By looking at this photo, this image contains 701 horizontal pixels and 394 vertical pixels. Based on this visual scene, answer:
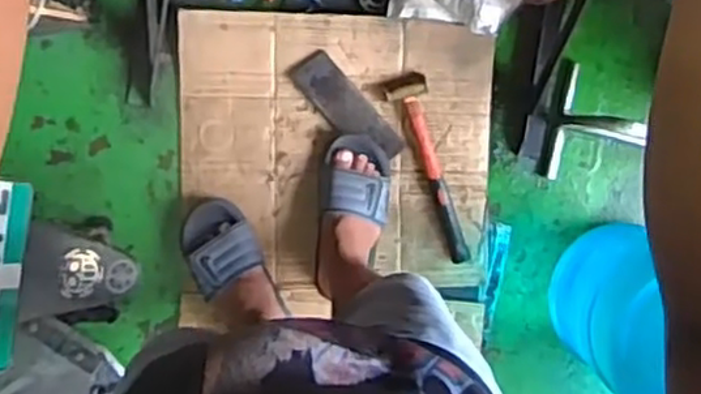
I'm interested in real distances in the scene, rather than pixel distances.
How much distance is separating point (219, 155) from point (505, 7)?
51.8 centimetres

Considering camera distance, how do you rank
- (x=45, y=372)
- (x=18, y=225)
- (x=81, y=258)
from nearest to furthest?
(x=18, y=225) < (x=81, y=258) < (x=45, y=372)

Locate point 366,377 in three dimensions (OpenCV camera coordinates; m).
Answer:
(0.012, 0.128, 0.624)

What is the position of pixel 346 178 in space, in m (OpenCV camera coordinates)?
(-0.006, -0.031, 1.398)

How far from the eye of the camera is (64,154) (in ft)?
4.717

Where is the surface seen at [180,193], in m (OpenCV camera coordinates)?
(-0.273, -0.006, 1.444)

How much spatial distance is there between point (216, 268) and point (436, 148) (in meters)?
0.406

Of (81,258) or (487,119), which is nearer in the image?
(81,258)

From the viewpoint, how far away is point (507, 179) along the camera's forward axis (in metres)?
1.493

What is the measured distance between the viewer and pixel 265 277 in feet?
4.638

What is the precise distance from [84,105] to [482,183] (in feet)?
2.155

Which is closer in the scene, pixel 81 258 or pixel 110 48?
pixel 81 258

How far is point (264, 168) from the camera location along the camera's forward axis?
144.8 centimetres

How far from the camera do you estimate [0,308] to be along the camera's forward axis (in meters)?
1.086

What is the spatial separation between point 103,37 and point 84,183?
237 millimetres

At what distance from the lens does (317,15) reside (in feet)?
4.610

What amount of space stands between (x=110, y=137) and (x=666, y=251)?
3.880 feet

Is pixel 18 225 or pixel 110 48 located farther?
pixel 110 48

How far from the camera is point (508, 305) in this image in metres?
1.495

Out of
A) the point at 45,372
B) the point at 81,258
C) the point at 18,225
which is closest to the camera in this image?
the point at 18,225

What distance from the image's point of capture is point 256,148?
1.445 m

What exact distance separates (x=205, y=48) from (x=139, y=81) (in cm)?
11.9

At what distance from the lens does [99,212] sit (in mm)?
1453
